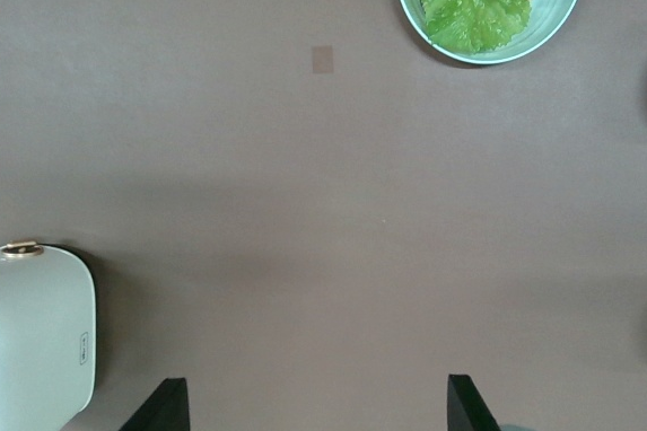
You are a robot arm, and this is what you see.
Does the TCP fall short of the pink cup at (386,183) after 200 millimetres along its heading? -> Not in view
Is the white appliance at (34,350) less than 660 millimetres from the gripper's fingertips? -> Yes
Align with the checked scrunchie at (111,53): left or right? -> Not in frame
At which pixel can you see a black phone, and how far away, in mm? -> Not in view
